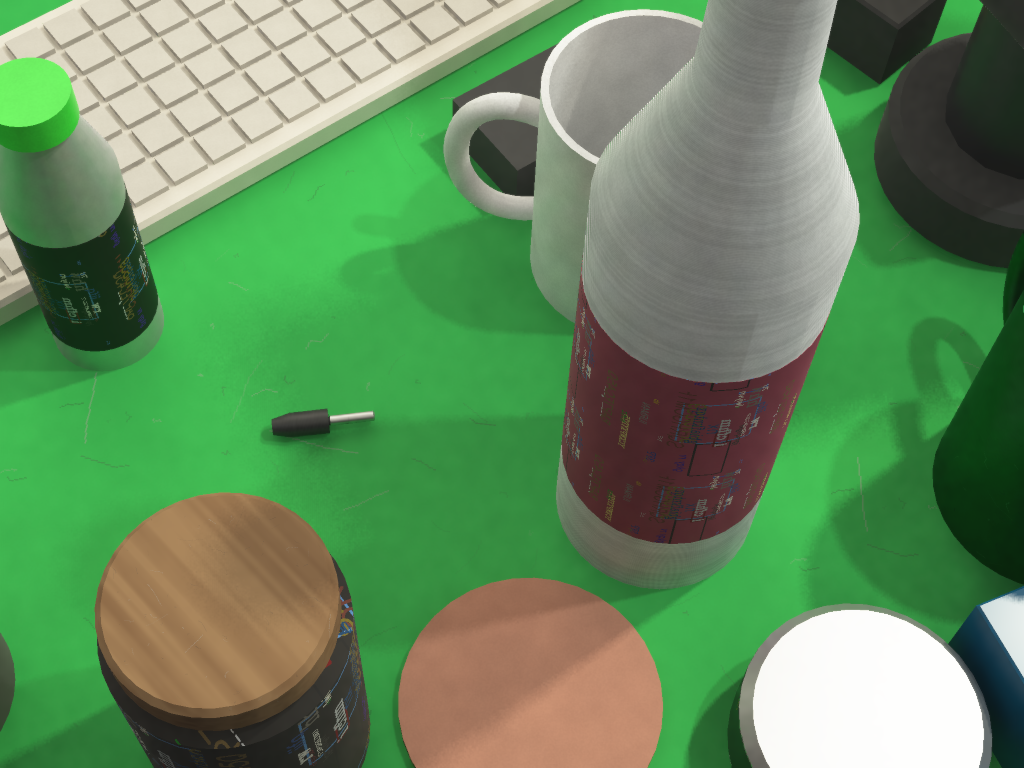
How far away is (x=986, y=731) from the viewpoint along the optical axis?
51.6 cm

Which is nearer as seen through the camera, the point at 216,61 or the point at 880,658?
the point at 880,658

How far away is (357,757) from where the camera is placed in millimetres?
518

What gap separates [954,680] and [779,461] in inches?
4.58

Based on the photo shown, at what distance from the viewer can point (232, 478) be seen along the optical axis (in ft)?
1.948

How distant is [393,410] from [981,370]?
0.733ft

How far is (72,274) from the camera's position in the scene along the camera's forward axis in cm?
55.9

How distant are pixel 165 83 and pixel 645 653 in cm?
32.4

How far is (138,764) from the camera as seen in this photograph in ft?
1.759

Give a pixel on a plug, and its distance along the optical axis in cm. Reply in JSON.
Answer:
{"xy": [314, 422], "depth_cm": 59.7}

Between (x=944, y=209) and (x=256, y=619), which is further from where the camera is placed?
(x=944, y=209)

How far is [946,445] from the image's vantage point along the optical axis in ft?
1.924

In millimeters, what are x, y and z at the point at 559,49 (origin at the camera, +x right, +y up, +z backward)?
(18, 124, -572)

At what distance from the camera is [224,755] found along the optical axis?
44.0 centimetres

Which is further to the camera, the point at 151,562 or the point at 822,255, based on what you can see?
the point at 151,562

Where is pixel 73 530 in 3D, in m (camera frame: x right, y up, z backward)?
(-0.165, -0.055, -0.581)

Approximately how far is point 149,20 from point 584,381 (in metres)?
0.317

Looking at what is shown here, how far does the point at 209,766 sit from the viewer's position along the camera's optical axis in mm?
449
